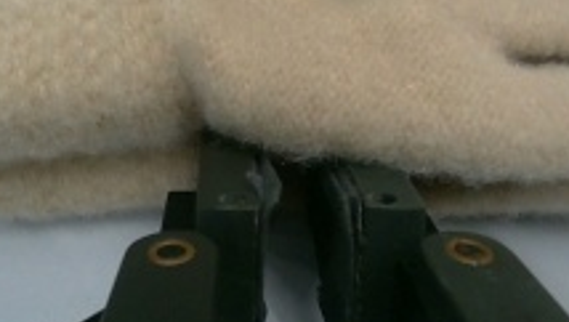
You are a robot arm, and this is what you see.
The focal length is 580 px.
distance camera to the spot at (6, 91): 8.0 centimeters
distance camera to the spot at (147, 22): 7.6 centimeters
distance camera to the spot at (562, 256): 9.9 centimeters
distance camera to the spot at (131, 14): 7.7 centimeters
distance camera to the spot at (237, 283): 7.1 centimeters
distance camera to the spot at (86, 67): 7.6 centimeters
